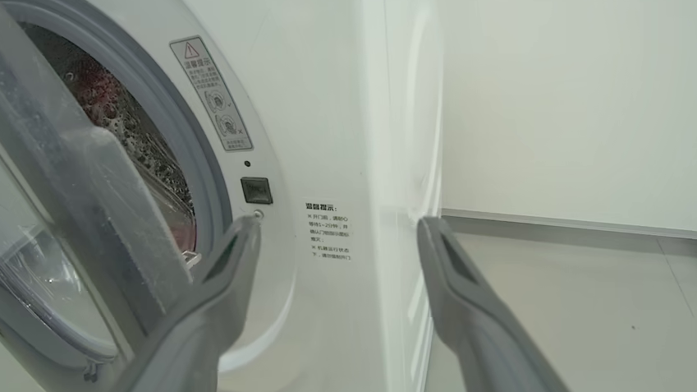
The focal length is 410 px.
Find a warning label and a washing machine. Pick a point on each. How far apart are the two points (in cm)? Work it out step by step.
Warning label: at (190, 51), depth ≈ 23.8 cm
Washing machine: at (220, 20), depth ≈ 22.1 cm
Gap across the image ≈ 2.4 cm
Depth gap = 23.8 - 22.1 = 1.7 cm
Straight-line distance = √(gap across the image² + depth gap²) = √(2.4² + 1.7²) = 2.9 cm
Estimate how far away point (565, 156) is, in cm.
72.5
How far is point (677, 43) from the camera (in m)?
0.587
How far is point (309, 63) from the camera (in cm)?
21.7
